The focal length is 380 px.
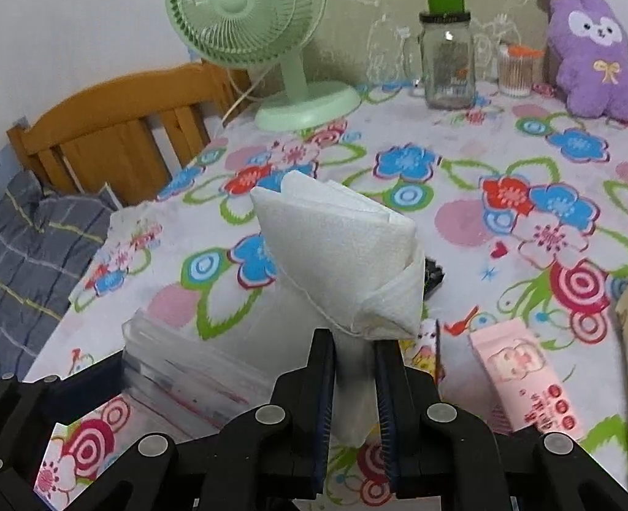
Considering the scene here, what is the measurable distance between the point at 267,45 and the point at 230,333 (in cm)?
35.1

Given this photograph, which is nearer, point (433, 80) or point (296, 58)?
point (433, 80)

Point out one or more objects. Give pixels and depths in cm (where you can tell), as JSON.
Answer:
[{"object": "printed floral tablecloth", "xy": [570, 206], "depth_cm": 28.8}, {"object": "fuzzy purple plush", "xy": [594, 58], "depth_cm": 35.7}, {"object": "white cloth pouch", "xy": [344, 267], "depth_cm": 10.5}, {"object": "shiny glass jar", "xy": [448, 64]}]

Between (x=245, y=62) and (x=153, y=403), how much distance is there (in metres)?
0.440

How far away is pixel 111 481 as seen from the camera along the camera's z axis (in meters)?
0.056

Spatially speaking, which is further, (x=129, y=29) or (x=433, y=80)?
(x=129, y=29)

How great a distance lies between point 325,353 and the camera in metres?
0.104

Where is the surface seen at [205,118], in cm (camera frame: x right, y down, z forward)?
(-24.1, -29.2, 76.0)

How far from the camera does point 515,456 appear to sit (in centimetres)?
6.3

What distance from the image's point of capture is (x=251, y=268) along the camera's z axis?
0.324 meters

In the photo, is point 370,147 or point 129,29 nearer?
point 370,147

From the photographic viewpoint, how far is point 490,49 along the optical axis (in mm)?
508

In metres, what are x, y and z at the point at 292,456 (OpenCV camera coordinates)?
(-0.005, 0.041, 0.070)

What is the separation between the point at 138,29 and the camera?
2.106ft

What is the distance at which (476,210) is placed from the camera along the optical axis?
0.312 metres

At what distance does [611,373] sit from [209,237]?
1.197 ft

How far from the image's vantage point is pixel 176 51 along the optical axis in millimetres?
664

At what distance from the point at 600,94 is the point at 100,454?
0.669 m
